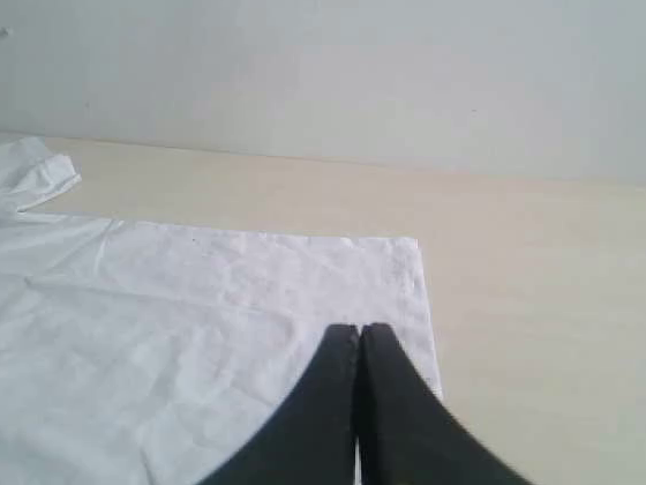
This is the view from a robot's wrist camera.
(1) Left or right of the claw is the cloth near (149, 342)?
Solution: Going by the photo, left.
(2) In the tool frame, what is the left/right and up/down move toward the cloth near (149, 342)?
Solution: Move the gripper 5.7 in left and 6.3 in down.
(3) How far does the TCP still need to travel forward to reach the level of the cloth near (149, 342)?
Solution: Approximately 9.8 in.
